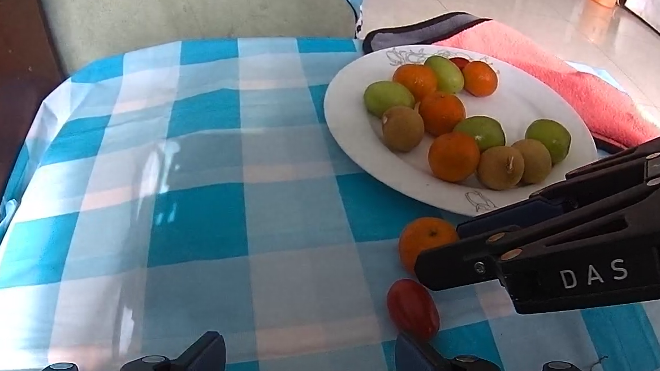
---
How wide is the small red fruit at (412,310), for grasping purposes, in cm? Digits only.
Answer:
3.0
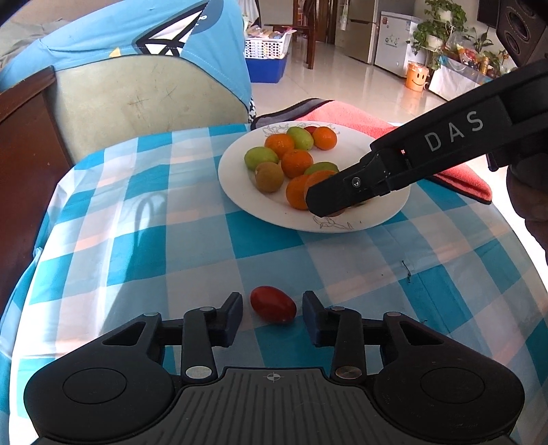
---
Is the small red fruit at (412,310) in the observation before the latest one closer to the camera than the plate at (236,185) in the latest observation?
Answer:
Yes
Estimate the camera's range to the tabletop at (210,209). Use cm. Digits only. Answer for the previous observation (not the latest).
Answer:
24.1
